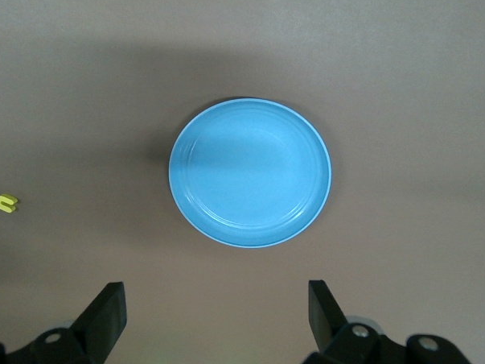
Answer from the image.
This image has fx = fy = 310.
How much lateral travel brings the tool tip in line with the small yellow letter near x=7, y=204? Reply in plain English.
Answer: The horizontal offset in the image from the tool tip to the small yellow letter near x=7, y=204 is 31.4 cm to the left.
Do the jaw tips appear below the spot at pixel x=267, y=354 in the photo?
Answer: No.
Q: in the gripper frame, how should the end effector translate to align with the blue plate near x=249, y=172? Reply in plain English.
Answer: The lateral and vertical move bringing the gripper in line with the blue plate near x=249, y=172 is 2.8 cm to the right and 3.2 cm up.
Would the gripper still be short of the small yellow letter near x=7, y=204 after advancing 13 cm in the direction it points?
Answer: yes
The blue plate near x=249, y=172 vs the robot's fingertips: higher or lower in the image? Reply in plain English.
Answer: The blue plate near x=249, y=172 is higher in the image.
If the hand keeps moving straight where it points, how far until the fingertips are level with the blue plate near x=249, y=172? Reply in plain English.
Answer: Along the gripper's pointing direction, the blue plate near x=249, y=172 lies ahead of the fingertips by 23.6 cm.
